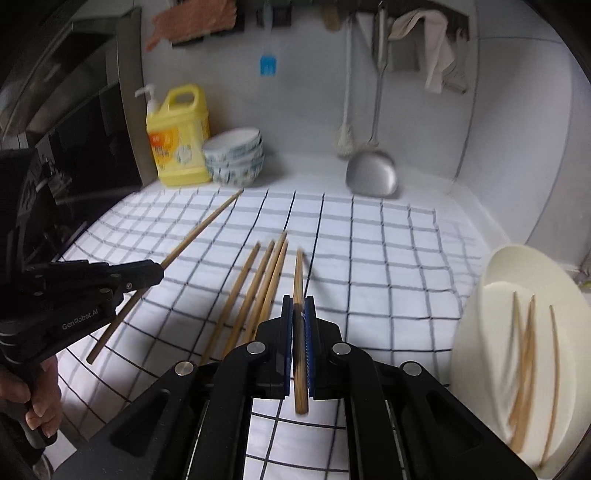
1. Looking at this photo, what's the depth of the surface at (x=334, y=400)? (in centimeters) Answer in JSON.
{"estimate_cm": 15}
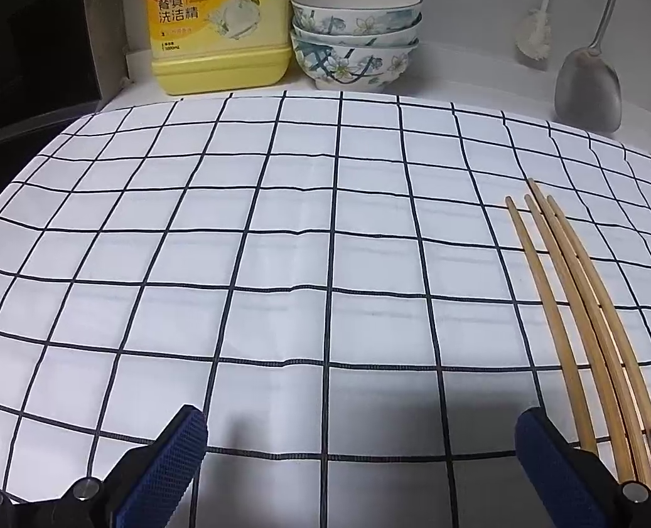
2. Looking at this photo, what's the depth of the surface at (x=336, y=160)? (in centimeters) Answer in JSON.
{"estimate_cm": 25}
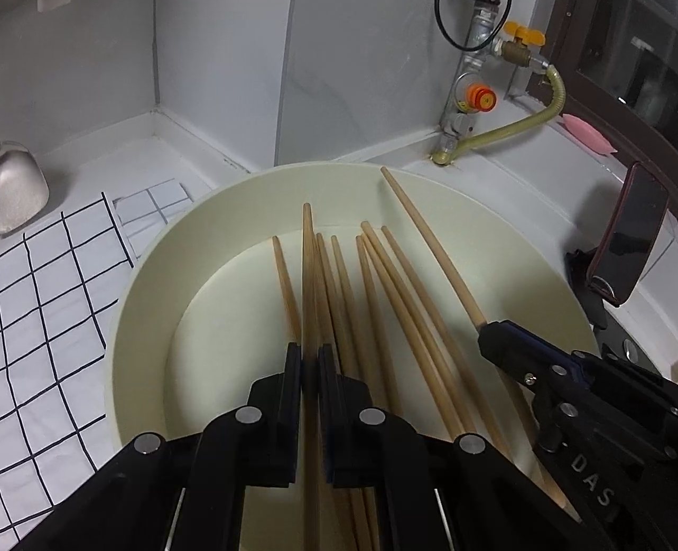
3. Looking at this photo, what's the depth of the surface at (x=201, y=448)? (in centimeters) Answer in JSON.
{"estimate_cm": 6}
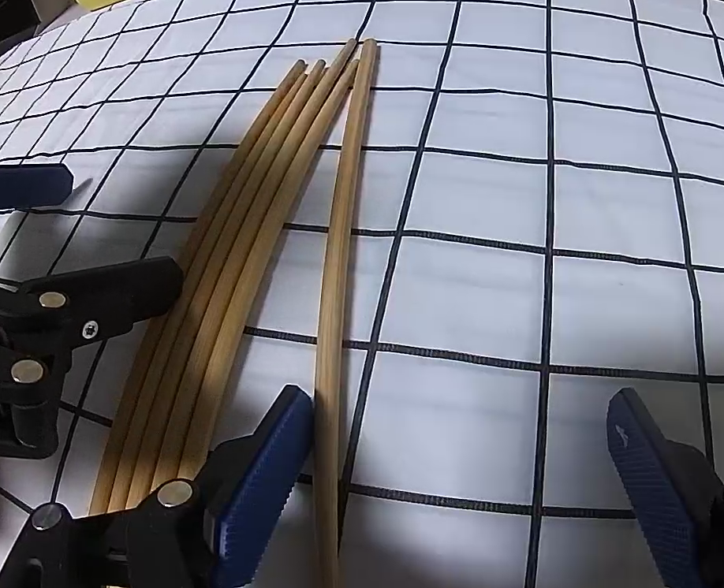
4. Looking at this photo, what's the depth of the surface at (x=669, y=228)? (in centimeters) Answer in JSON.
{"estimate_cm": 13}
